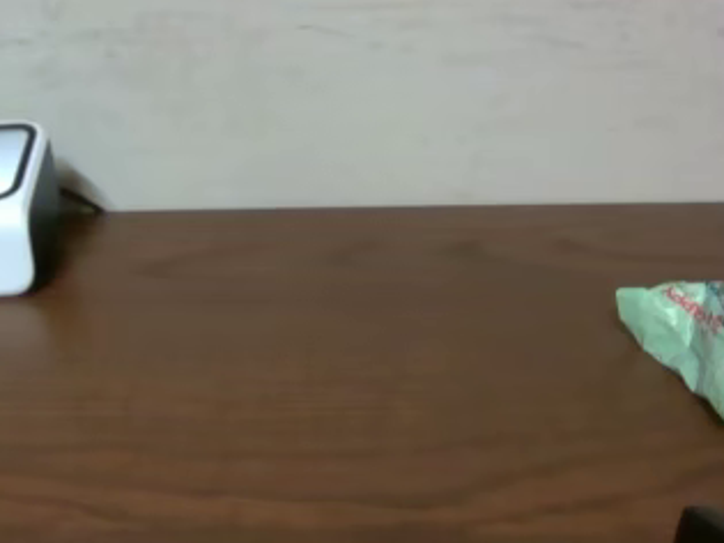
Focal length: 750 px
dist the point at column 499, row 189 to the point at column 286, row 488 (centimeters)	35.5
the point at column 384, row 426 depth value (centimeters)	37.8
the point at column 159, row 376 depth value (centimeters)	41.0
camera-to-point at column 286, row 488 distance (centimeters)	33.6
the point at column 368, row 182 depth estimate (centimeters)	60.8
closest to lens, the point at column 499, row 189 or the point at column 132, row 314	point at column 132, row 314
depth to the point at column 26, row 235 (centimeters)	45.7
